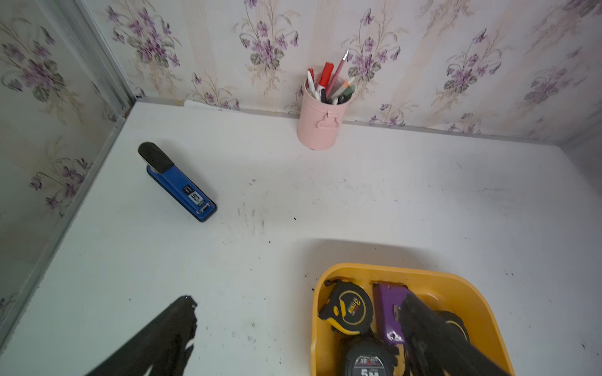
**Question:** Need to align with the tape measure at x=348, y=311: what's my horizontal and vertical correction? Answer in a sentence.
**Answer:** In the plane perpendicular to the gripper's axis, the tool must move to align with the tape measure at x=348, y=311 by 0.07 m to the right and 0.18 m down.

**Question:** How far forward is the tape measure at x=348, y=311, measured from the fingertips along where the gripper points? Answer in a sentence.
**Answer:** To be level with the tape measure at x=348, y=311, the gripper must still advance 0.12 m.

